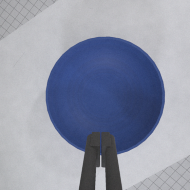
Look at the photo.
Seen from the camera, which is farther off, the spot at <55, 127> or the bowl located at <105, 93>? The bowl located at <105, 93> is further away.
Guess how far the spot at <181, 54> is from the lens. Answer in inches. Roughly 8.7 in from the viewpoint.
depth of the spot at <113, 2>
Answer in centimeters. 22.7 cm from the camera.
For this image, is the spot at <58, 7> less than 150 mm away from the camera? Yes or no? No
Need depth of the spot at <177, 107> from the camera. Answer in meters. 0.222 m from the camera.
